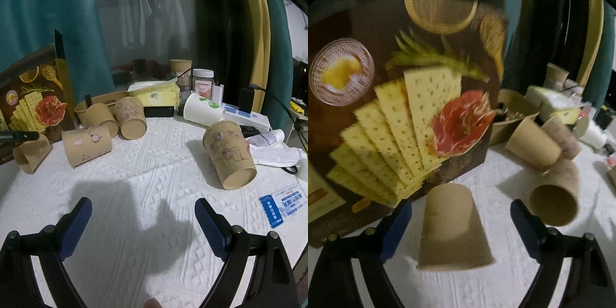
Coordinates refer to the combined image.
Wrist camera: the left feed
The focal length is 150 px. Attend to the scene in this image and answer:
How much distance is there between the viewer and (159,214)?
0.582 feet

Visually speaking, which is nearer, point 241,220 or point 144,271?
point 144,271

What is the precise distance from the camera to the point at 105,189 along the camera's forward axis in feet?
0.700

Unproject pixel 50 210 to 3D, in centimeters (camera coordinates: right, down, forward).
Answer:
(-16.7, 9.2, 17.8)

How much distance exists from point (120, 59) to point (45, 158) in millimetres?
730

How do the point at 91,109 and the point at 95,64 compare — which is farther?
the point at 95,64

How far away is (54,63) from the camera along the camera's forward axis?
23.2cm

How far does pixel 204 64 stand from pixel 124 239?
1.107 meters

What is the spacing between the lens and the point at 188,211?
0.583 ft

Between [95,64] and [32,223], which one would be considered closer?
[32,223]

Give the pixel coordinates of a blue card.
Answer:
(280,206)

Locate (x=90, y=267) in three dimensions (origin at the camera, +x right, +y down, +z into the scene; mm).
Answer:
(-71, 133, 119)

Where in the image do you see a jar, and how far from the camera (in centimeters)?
[203,83], 39.2 centimeters

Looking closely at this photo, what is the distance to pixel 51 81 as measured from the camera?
252 millimetres

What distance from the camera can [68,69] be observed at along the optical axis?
1.099 ft

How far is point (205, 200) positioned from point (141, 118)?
22.3 cm

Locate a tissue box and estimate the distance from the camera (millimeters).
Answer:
(154,94), 339 millimeters

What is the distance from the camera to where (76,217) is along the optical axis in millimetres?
80

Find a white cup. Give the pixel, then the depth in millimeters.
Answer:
[202,110], 299 millimeters

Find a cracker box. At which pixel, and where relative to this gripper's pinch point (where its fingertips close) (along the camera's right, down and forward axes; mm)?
(34, 104), offset (-289, -170, 130)

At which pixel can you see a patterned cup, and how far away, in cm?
(87, 146), 23.4 cm

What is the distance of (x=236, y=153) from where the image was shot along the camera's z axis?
17.2 centimetres

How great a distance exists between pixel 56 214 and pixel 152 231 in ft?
0.496
